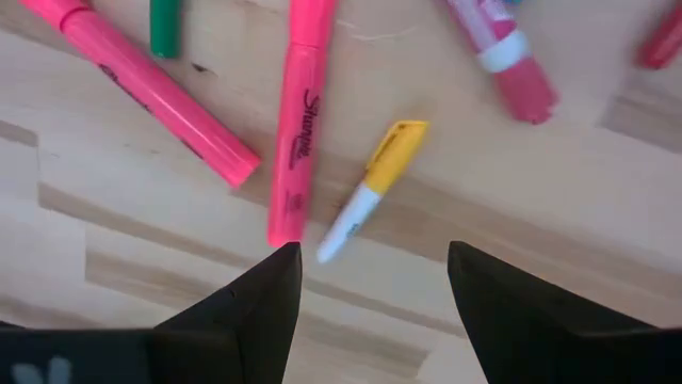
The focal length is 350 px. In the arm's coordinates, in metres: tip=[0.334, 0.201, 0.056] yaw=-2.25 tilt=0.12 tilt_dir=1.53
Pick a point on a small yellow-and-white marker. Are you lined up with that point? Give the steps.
Small yellow-and-white marker: at (373, 190)
Going straight down, the gripper lands at: (377, 185)
Error right in the picture ~ -0.001 m
Error up in the picture ~ -0.002 m
Picture right, in the arm's axes = (cos(yaw), sin(yaw)) = (cos(-2.25), sin(-2.25)) = (-0.628, -0.778)
Picture up, in the arm's axes = (-sin(yaw), cos(yaw)) = (0.778, -0.628)
Move = error right * picture right + error up * picture up = -0.001 * (-0.628, -0.778) + (-0.002) * (0.778, -0.628) = (-0.001, 0.002) m
New position = tip + move = (0.334, 0.201) + (-0.001, 0.002) = (0.333, 0.203) m
Length of the move = sqrt((-0.001)**2 + 0.002**2) = 0.002 m
Lined up (within 0.02 m)? 0.002 < 0.02, so yes
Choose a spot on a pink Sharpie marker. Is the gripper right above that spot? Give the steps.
Pink Sharpie marker: at (296, 128)
Going straight down, the gripper lands at: (377, 185)
Error right in the picture ~ -0.035 m
Error up in the picture ~ 0.027 m
Picture right, in the arm's axes = (cos(yaw), sin(yaw)) = (cos(-2.25), sin(-2.25)) = (-0.628, -0.778)
Picture up, in the arm's axes = (-sin(yaw), cos(yaw)) = (0.778, -0.628)
Move = error right * picture right + error up * picture up = -0.035 * (-0.628, -0.778) + 0.027 * (0.778, -0.628) = (0.043, 0.010) m
New position = tip + move = (0.334, 0.201) + (0.043, 0.010) = (0.377, 0.211) m
Length of the move = sqrt(0.043**2 + 0.010**2) = 0.044 m
Lined up (within 0.02 m)? 0.044 >= 0.02, so no
